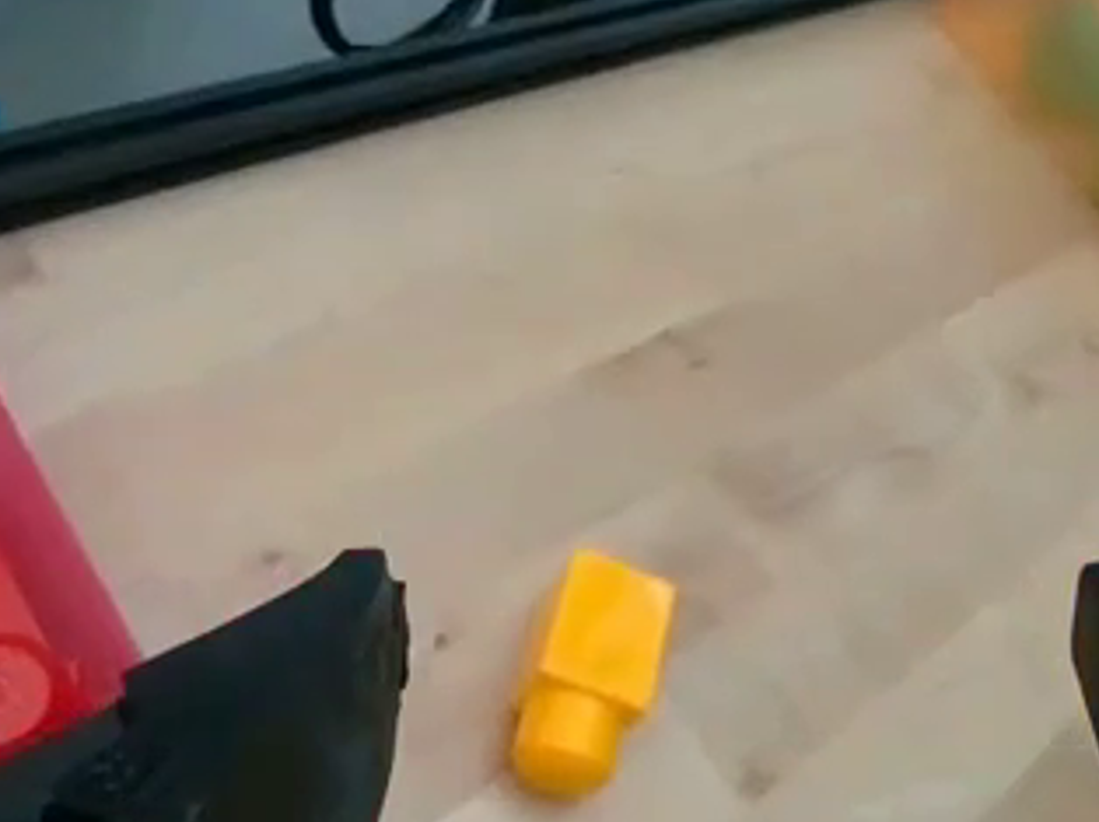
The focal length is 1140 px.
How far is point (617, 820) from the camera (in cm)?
31.0
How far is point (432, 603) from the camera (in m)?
0.322
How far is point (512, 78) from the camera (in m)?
0.433
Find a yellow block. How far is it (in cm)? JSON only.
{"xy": [586, 673], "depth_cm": 29.4}
